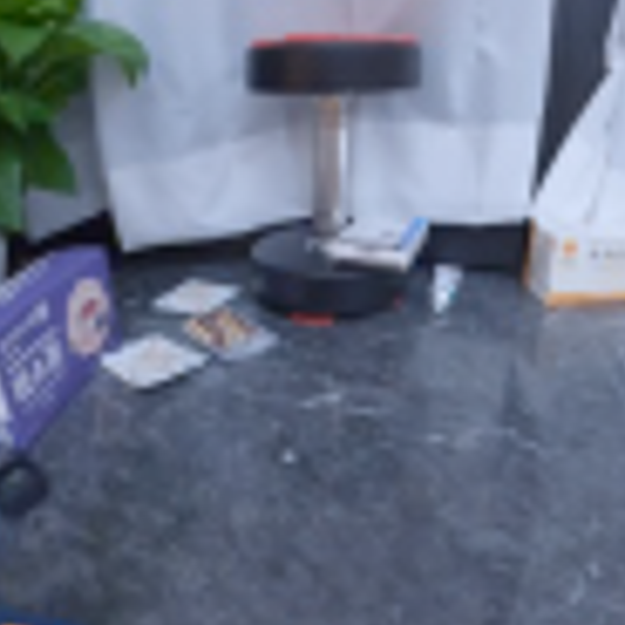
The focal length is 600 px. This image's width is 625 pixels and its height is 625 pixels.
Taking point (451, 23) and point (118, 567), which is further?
point (451, 23)

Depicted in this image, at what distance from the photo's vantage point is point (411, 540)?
1.041 ft

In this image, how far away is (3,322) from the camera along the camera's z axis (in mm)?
403

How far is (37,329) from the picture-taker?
438 mm

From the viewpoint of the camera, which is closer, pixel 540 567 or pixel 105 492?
pixel 540 567

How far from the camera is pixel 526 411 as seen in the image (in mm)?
425

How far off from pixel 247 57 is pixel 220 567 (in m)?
0.443

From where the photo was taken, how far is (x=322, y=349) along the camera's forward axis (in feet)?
1.723

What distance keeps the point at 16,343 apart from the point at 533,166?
20.67 inches

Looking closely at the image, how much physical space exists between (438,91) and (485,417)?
0.356 meters

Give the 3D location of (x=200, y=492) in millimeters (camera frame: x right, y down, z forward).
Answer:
(-75, 111, 366)

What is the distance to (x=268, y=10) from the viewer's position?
1.835 ft

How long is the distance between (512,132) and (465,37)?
0.382 ft

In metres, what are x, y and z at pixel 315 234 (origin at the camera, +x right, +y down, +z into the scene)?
(0.001, -0.082, 0.621)

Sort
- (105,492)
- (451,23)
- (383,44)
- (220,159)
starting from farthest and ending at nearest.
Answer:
1. (220,159)
2. (451,23)
3. (383,44)
4. (105,492)

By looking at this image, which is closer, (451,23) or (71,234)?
(451,23)

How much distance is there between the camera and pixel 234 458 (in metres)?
0.396

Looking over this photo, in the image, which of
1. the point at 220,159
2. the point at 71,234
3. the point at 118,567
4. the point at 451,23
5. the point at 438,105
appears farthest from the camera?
the point at 71,234

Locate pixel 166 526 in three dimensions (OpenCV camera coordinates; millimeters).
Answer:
(-94, 124, 340)

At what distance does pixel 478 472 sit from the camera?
36.6cm

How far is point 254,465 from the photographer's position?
0.387 m

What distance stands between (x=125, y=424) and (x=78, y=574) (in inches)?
5.80

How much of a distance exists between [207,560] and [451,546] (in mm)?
141
